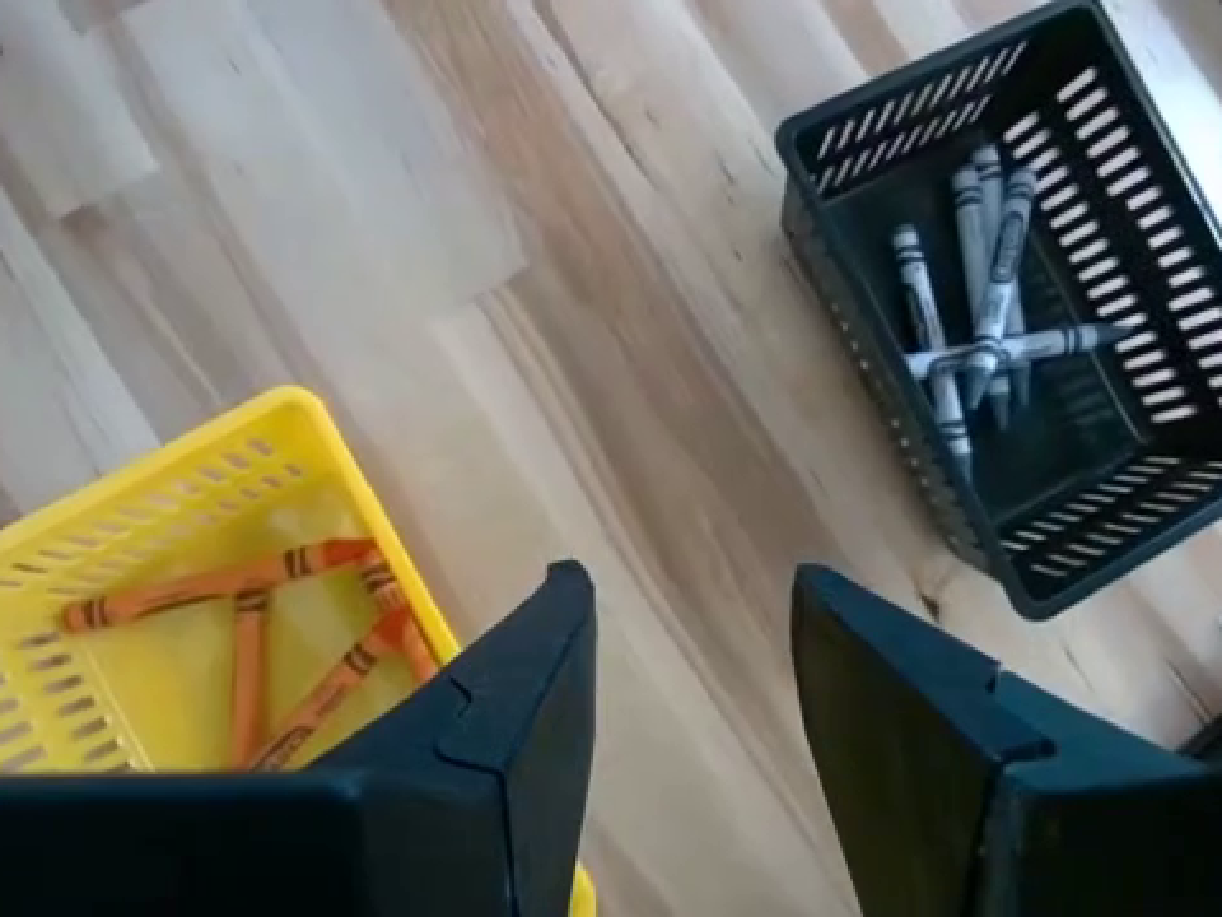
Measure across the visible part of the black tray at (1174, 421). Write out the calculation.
Real span ≈ 15.5 cm
Opposite edges: (914, 65), (1170, 549)
Span in the image = sqrt((1170 - 914)^2 + (549 - 65)^2) = 548 px
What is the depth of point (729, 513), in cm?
27.1
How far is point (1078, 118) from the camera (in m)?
0.26
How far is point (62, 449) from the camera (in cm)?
24.7
